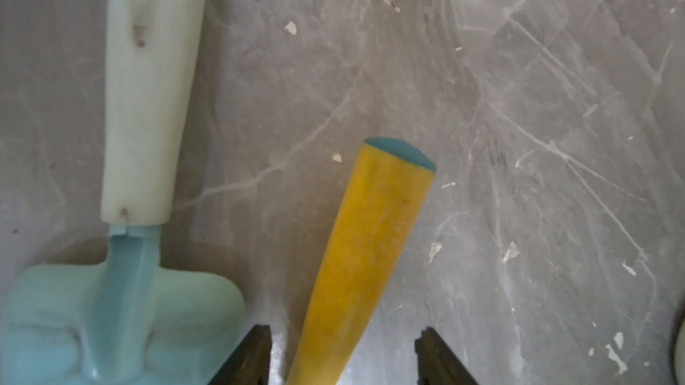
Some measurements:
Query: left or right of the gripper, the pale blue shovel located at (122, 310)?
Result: left
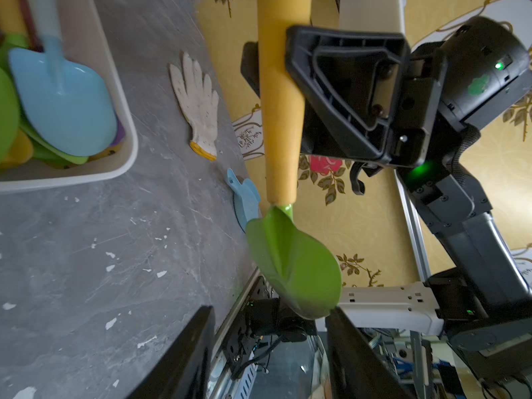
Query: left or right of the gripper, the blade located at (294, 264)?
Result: right
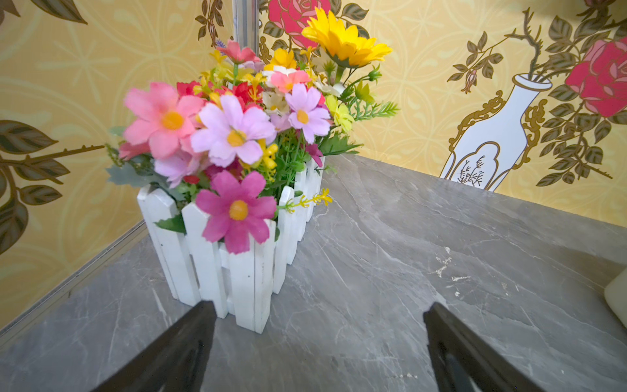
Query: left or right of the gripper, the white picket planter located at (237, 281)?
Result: left
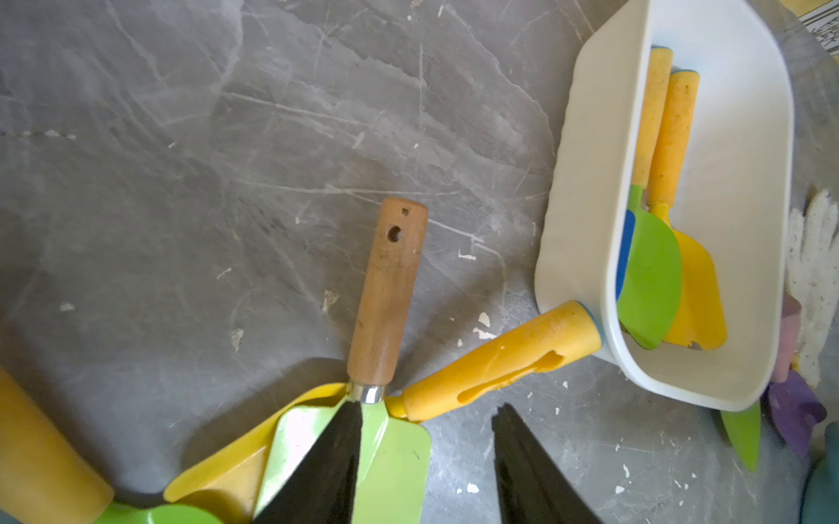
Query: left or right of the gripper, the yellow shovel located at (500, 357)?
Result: right
